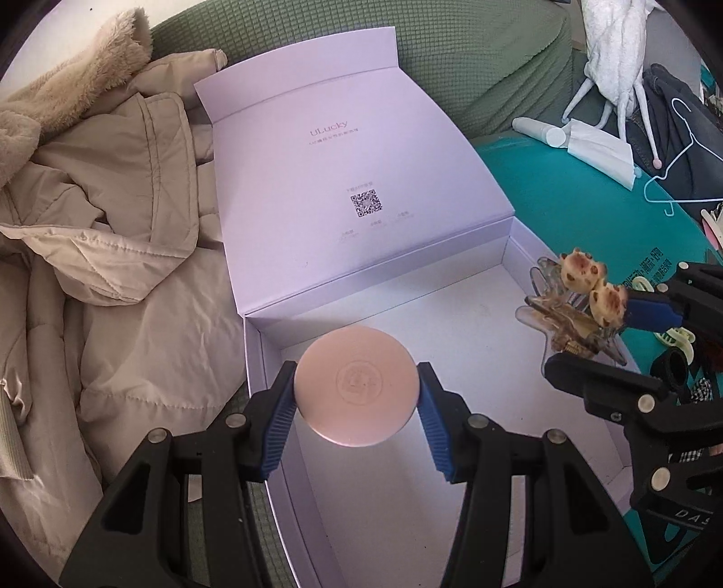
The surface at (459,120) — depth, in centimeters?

39 centimeters

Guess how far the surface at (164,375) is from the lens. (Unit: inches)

6 inches

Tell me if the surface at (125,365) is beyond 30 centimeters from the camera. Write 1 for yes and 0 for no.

0

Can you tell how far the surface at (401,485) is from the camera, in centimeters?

15 centimeters

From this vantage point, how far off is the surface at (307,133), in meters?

0.22 meters

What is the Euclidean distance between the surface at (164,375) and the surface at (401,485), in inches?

7 inches

